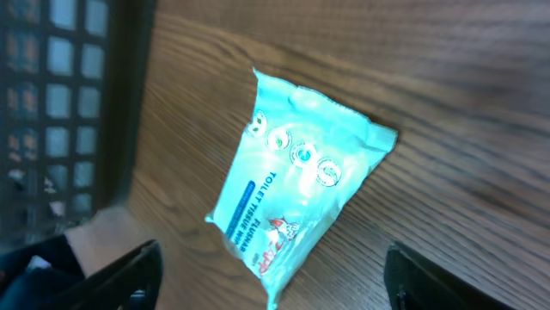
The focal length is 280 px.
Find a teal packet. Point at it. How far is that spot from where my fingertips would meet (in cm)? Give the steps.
Where the fingertips would meet: at (271, 256), depth ≈ 9.5 cm
Teal packet: at (314, 145), depth ≈ 14.3 cm
Forward = object depth - fingertip depth = 14.3 - 9.5 = 4.8 cm
Right of the fingertips ≈ 2.2 cm
Down from the fingertips ≈ -3.9 cm
Straight-line distance = √(forward² + right² + down²) = √(4.8² + 2.2² + (-3.9)²) = 6.6 cm
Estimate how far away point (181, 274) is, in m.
0.269
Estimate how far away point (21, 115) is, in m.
0.212
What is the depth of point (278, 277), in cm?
16.5
